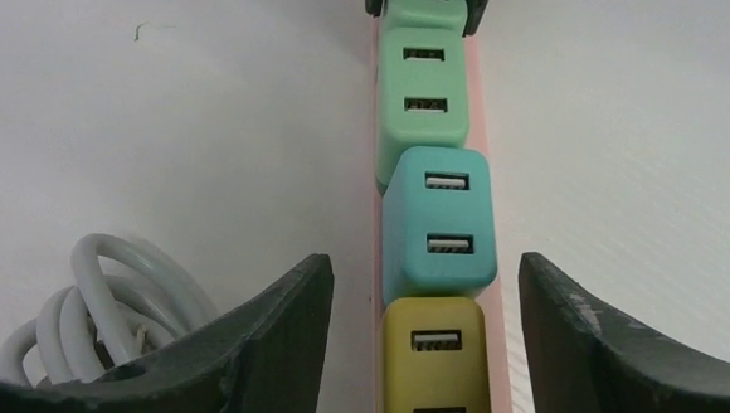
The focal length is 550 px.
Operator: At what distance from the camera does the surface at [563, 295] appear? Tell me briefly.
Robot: Looking through the camera, the surface at [563, 295] is about 10.6 cm away.
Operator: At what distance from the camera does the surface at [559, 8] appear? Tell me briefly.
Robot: Looking through the camera, the surface at [559, 8] is about 26.6 cm away.
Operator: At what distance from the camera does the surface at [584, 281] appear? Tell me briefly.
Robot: Looking through the camera, the surface at [584, 281] is about 21.1 cm away.
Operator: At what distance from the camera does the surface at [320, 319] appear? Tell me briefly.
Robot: Looking through the camera, the surface at [320, 319] is about 13.4 cm away.
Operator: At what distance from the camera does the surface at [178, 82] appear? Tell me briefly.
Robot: Looking through the camera, the surface at [178, 82] is about 24.3 cm away.
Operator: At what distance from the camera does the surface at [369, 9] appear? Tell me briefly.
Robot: Looking through the camera, the surface at [369, 9] is about 18.2 cm away.
